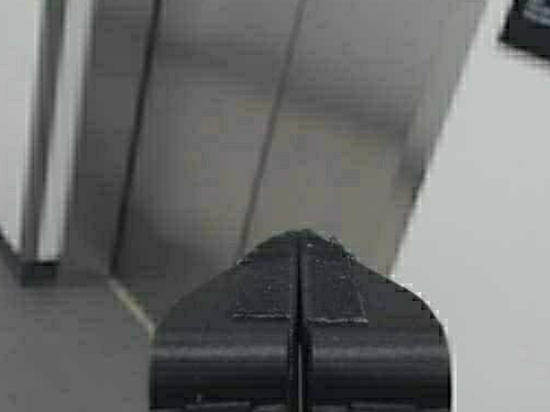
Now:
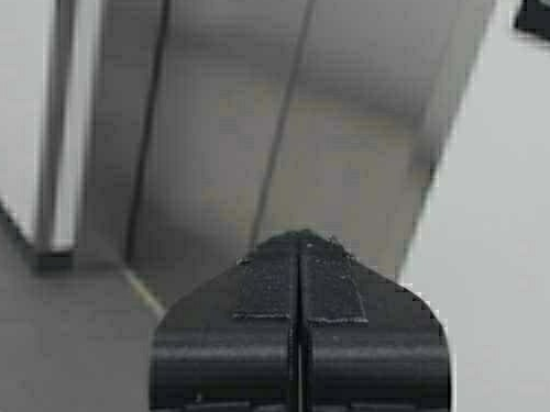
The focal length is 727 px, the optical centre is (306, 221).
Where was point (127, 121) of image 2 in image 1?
[115, 129]
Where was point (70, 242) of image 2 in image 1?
[55, 251]
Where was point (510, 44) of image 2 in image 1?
[494, 61]
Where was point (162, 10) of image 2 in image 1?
[151, 19]
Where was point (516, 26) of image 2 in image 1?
[499, 44]
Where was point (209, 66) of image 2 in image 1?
[198, 75]
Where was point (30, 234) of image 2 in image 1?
[13, 243]
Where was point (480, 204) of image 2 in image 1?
[466, 215]
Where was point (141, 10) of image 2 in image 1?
[130, 19]
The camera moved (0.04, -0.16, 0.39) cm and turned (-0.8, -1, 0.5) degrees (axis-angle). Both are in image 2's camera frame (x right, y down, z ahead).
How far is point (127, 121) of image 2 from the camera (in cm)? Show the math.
Same point in image 1: (115, 129)
Lens distortion: small
With the camera's turn undone = (115, 129) rotated by (0.8, 1, -0.5) degrees = (127, 121)
Parallax in x = 127 - 127 = 0 px, too small to triangulate
Depth by eye ≈ 193.1 cm
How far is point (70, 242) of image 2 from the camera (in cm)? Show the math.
Same point in image 1: (55, 251)
Lens distortion: small
With the camera's turn undone = (55, 251) rotated by (0.8, 1, -0.5) degrees = (69, 243)
Parallax in x = 69 - 70 = -1 px, too small to triangulate
Depth by eye ≈ 204.7 cm
